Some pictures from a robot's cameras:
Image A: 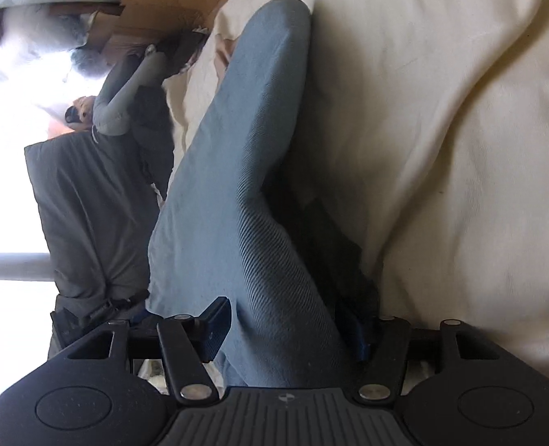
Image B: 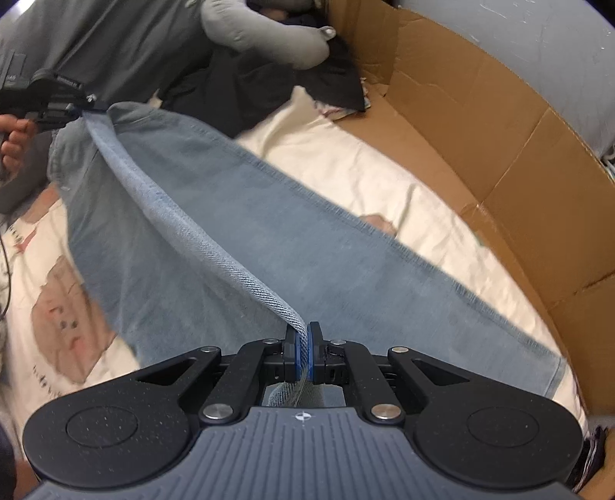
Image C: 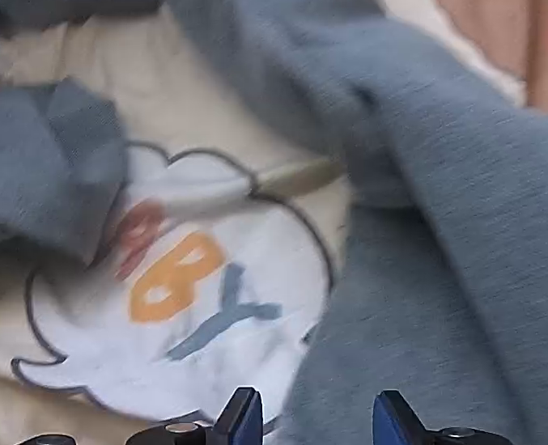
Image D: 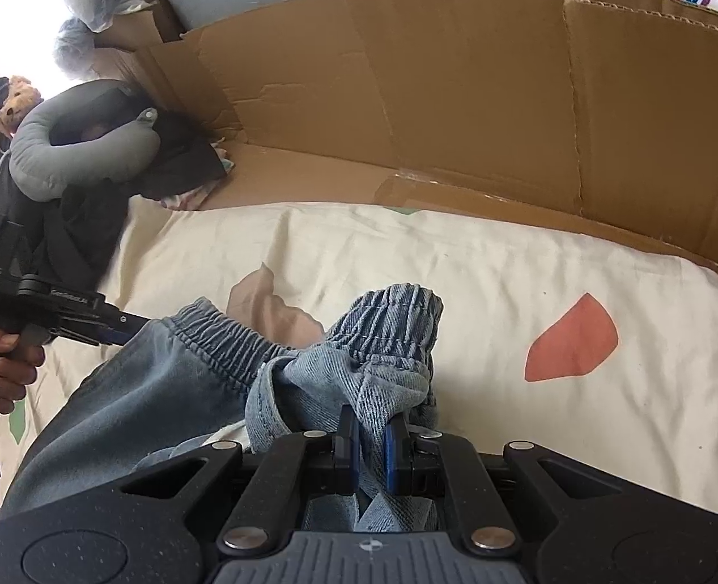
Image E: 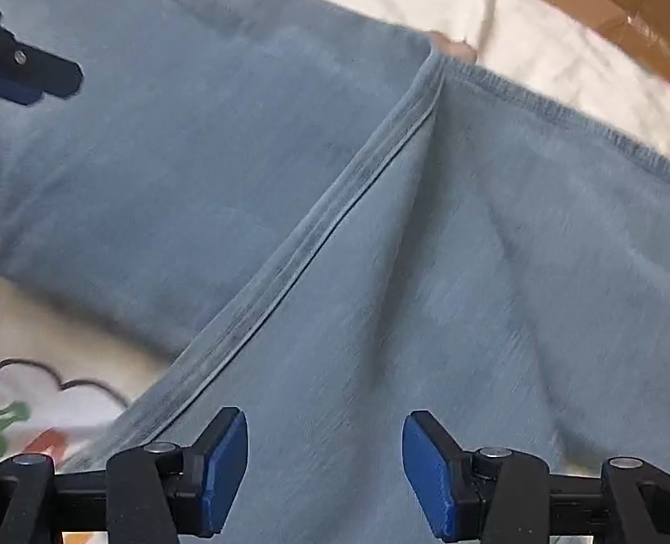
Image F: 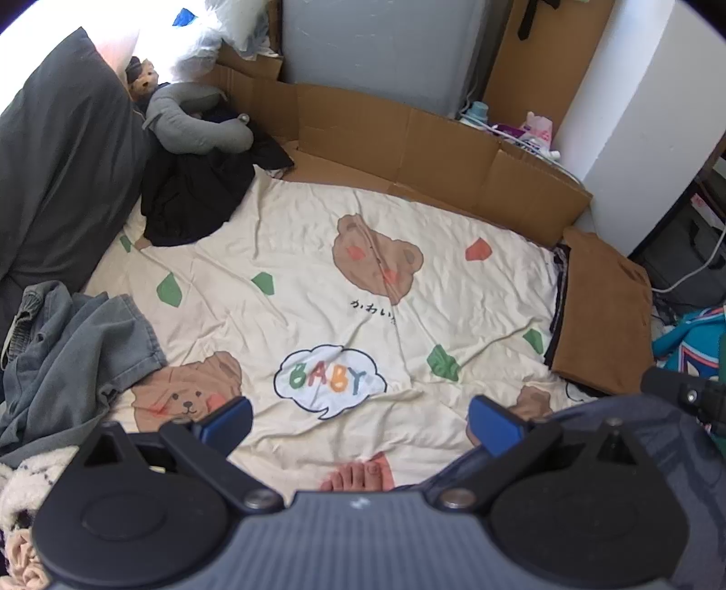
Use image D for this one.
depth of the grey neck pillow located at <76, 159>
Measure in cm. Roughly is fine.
49
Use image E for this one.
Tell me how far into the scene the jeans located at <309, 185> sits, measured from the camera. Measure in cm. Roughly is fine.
33
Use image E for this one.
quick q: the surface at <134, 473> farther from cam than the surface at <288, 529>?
no
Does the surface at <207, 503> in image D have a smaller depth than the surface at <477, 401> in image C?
yes
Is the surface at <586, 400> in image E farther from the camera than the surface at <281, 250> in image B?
no
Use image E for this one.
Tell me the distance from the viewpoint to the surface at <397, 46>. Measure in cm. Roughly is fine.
37
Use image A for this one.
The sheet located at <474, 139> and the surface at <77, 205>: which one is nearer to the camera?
sheet located at <474, 139>
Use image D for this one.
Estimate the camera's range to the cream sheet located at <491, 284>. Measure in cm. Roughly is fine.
32
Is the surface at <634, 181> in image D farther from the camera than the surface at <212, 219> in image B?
no
